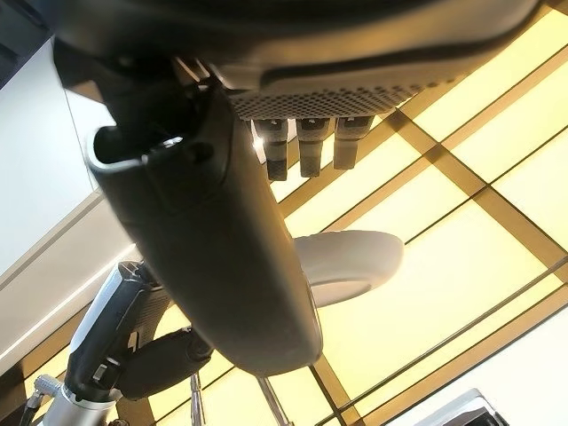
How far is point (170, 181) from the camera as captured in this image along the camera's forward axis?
0.175 feet

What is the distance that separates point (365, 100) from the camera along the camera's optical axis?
0.068m

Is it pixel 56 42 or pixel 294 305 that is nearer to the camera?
pixel 56 42

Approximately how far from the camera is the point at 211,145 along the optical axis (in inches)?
2.11

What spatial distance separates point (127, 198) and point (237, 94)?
0.108ft

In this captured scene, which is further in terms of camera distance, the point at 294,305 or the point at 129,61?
the point at 294,305

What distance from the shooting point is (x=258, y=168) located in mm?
66

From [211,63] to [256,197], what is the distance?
28mm

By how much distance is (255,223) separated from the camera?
62 millimetres

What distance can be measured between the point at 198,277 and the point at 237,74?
0.046 metres

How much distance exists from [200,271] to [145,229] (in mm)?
16

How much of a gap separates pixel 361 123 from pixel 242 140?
0.240ft

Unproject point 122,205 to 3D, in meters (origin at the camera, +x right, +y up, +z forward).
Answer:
(-0.034, 0.004, 0.058)

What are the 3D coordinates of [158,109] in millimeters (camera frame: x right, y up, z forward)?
(-25, 22, 54)

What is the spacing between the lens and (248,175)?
61 mm

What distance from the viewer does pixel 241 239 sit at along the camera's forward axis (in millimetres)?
62

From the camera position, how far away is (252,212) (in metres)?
0.062

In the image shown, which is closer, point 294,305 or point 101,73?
point 101,73

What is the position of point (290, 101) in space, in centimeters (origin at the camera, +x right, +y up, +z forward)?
(0.2, 3.0, 6.7)

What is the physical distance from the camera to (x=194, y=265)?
0.210ft
